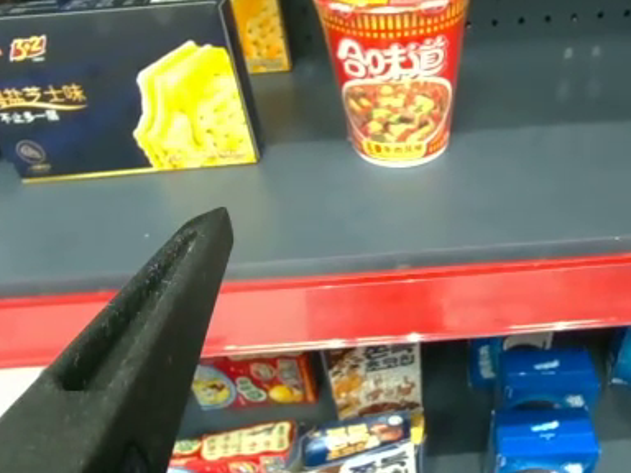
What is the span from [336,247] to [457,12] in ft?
0.47

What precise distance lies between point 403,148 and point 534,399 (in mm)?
331

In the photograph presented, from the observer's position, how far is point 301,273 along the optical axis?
291 mm

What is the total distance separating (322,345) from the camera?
0.29 metres

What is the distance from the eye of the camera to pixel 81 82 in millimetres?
341

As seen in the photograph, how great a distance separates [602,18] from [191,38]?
372mm

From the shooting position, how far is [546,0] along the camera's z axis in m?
0.47

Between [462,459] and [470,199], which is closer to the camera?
[470,199]

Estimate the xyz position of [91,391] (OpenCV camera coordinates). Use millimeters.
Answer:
(-32, 22, 82)

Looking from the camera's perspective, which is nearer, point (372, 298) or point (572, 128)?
point (372, 298)

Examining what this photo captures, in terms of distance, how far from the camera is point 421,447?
47.8cm

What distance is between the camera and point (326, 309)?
0.29 m

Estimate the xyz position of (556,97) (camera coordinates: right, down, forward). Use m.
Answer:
(0.183, -0.106, 0.397)

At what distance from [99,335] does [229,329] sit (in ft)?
0.67

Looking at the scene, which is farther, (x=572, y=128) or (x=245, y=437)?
(x=245, y=437)

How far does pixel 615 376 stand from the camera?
0.64 meters

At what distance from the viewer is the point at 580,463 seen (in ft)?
1.55

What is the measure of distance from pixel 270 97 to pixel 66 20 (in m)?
0.16

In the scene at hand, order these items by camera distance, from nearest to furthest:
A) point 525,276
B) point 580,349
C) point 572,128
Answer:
point 525,276 → point 572,128 → point 580,349

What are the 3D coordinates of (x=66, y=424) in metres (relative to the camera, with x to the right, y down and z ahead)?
(-0.033, 0.025, 0.077)

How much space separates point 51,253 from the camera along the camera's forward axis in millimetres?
329

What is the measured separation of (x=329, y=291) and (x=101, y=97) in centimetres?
18.3

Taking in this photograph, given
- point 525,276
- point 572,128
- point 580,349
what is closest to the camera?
point 525,276
